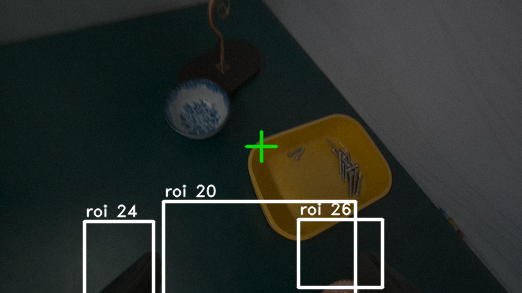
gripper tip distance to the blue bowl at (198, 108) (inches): 14.4
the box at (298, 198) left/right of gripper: right
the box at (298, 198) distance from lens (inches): 15.9
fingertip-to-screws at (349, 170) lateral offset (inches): 8.0 to the right
